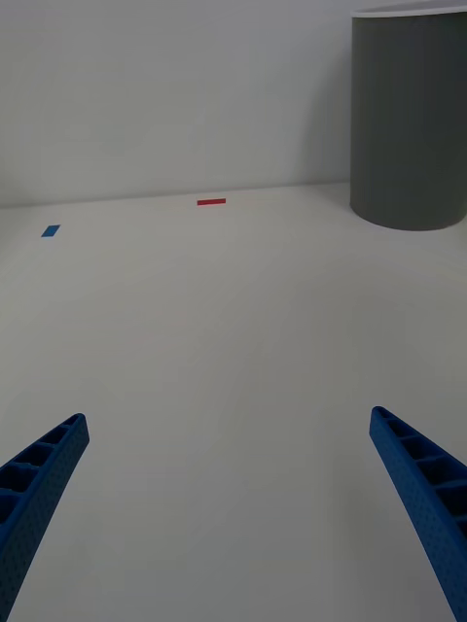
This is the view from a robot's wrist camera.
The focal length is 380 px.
Q1. Find the gray bin and give the pixel.
A1. (410, 127)

Q2. Tell me the distance from the camera to the spot at (52, 304).
A2. ~16.1 inches

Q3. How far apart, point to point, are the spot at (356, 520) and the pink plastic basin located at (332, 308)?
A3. I'd need a view that shows the pink plastic basin, and this one doesn't.

